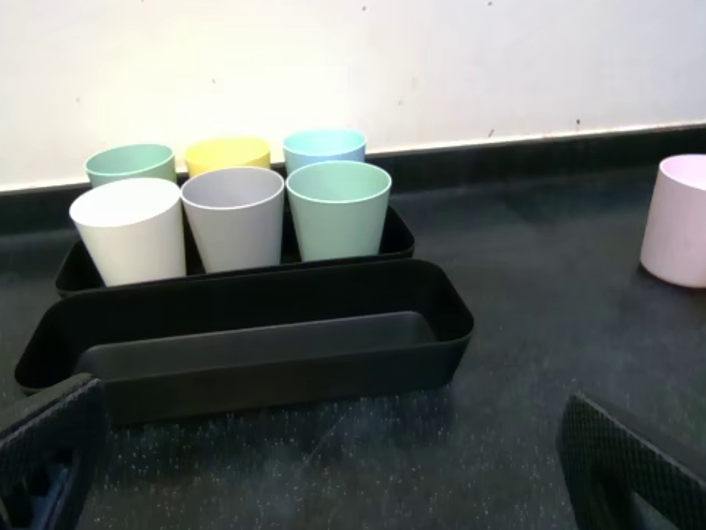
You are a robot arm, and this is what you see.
At what distance from the camera does the surface at column 221, row 479 appear?
(1) 380 millimeters
(2) 243 millimeters
2
Calculate the distance from the surface at column 221, row 479 to the surface at column 321, row 426.
(1) 62 millimeters
(2) 99 millimeters
(3) 39 millimeters
1
Is the separation between the surface at column 321, row 426 and the camera under 160 millimeters?
(1) No
(2) Yes
1
Which sits further from the lens, the surface at column 399, row 505 or the surface at column 103, row 105?
(1) the surface at column 103, row 105
(2) the surface at column 399, row 505
1
Work out how far the surface at column 169, row 358 is from the camera's viewpoint.
(1) 154 millimeters
(2) 75 millimeters
(3) 318 millimeters
(4) 655 millimeters
3
Which one is farther, camera-wise: the surface at column 6, row 359 or the surface at column 668, row 277?
(1) the surface at column 6, row 359
(2) the surface at column 668, row 277
2
Quick check: how far is the surface at column 103, row 105 from the surface at column 668, row 277?
(1) 2134 millimeters
(2) 1314 millimeters
(3) 498 millimeters
(4) 809 millimeters
3
